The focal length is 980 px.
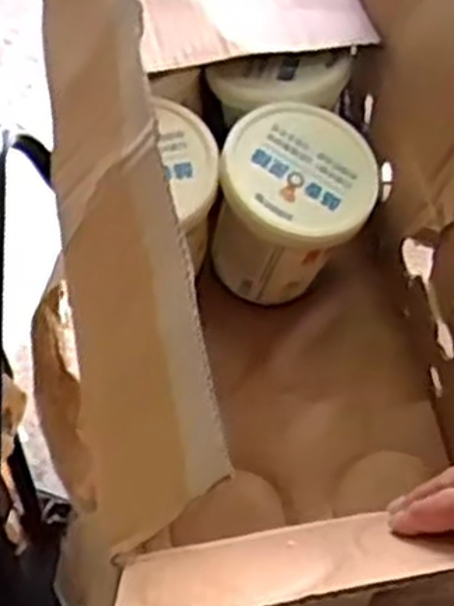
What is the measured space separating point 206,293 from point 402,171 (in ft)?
0.628

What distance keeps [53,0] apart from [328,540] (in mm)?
488

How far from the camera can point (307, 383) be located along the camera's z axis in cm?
77.0

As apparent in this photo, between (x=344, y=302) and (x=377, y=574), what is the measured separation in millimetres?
354

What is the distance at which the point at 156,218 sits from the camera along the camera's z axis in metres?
0.583

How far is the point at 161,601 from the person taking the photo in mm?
476

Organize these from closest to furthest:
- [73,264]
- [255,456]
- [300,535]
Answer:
[300,535]
[73,264]
[255,456]

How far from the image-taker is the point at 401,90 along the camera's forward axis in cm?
75.5

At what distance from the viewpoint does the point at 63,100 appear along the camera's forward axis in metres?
0.755

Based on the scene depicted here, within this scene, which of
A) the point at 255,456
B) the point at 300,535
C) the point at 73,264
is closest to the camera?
the point at 300,535

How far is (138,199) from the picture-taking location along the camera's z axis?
60.2cm

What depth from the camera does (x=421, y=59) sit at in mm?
731

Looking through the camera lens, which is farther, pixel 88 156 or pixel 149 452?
pixel 88 156

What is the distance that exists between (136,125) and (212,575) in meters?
0.286

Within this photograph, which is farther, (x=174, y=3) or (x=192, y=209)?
(x=174, y=3)

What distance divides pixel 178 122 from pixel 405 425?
0.929 ft

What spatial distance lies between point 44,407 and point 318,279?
247 mm

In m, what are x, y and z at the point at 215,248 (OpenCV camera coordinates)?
(-0.010, -0.043, 0.808)

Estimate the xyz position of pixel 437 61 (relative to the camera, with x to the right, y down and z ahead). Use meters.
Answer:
(0.149, -0.169, 0.709)

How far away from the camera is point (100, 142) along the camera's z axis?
666mm

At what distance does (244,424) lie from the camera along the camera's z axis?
763 millimetres

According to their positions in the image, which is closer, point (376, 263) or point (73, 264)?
point (73, 264)

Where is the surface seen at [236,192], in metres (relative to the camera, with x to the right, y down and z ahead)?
(0.007, -0.079, 0.721)
